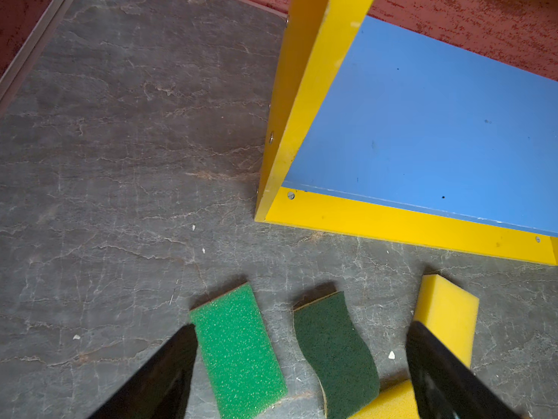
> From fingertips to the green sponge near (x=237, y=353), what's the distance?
around 210mm
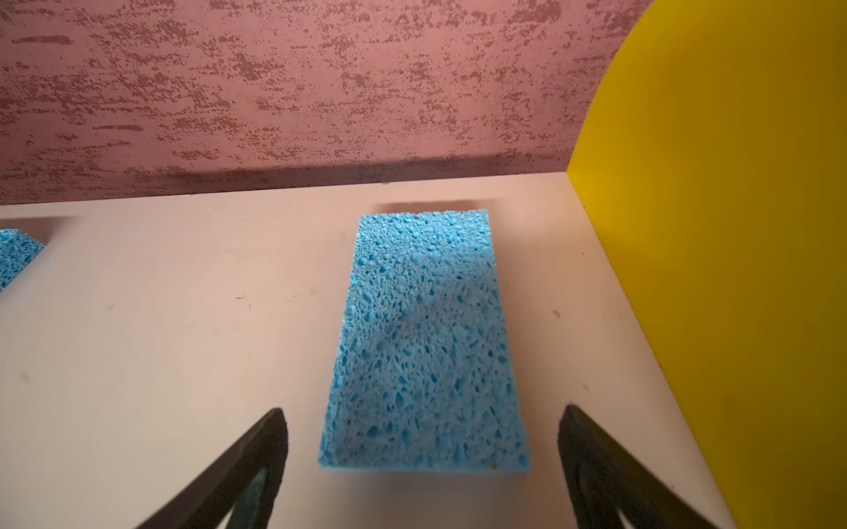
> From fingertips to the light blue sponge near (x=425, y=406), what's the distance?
around 20mm
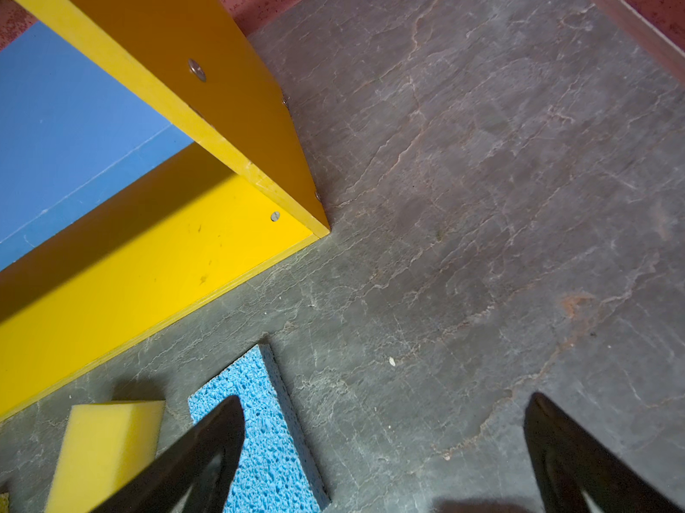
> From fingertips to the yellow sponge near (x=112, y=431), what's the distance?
around 270mm
